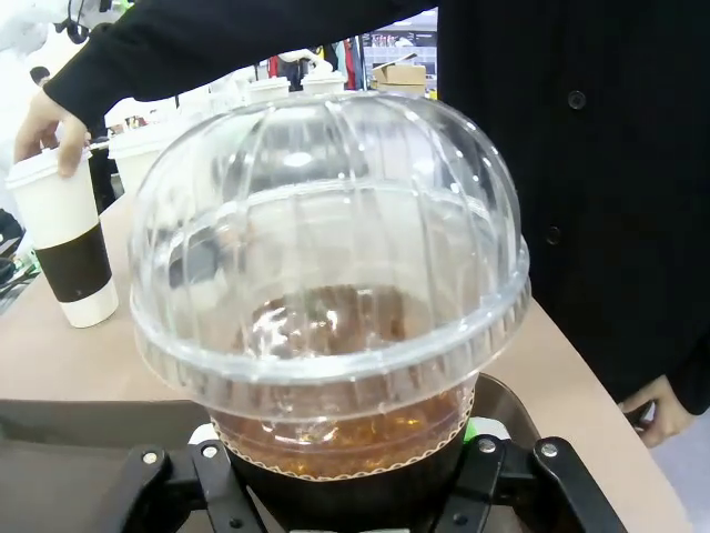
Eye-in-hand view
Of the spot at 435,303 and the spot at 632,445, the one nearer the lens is the spot at 435,303.
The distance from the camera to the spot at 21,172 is 23.7 centimetres.
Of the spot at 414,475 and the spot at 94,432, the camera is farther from the spot at 94,432.
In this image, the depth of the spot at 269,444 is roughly 7.9 centimetres.
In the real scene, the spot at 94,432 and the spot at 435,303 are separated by 24.3 centimetres, point to point.
